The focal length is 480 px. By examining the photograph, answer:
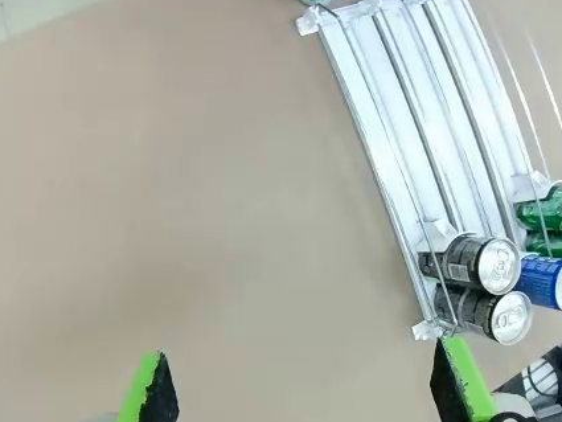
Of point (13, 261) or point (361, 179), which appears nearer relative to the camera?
point (13, 261)

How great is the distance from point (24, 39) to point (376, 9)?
0.38 m

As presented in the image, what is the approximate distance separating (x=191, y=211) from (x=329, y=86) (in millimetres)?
197

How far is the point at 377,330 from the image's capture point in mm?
515

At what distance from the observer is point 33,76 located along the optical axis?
16.96 inches

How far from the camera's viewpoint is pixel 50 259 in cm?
43.6

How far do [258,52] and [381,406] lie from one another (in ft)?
1.37

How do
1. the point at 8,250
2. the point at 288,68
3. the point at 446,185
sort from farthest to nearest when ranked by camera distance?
the point at 446,185, the point at 288,68, the point at 8,250

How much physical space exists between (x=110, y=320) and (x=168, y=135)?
0.636 ft

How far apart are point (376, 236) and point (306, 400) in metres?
0.20

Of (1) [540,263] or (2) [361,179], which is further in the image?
(2) [361,179]

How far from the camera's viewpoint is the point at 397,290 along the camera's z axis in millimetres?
520

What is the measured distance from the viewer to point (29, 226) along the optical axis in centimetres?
43.1

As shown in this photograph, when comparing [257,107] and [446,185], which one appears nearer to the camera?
[257,107]

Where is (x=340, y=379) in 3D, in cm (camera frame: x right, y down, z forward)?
(6.7, 18.5, 50.5)

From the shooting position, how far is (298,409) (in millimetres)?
494

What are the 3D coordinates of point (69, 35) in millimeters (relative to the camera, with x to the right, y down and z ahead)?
(-216, -183, 439)

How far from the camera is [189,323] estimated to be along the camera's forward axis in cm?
46.7

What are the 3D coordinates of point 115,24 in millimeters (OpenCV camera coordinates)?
(-169, -194, 450)

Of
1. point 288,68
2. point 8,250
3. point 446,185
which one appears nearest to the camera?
point 8,250

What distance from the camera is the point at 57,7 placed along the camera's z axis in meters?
1.25

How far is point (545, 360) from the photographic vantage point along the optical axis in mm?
754

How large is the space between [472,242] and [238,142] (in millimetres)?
250
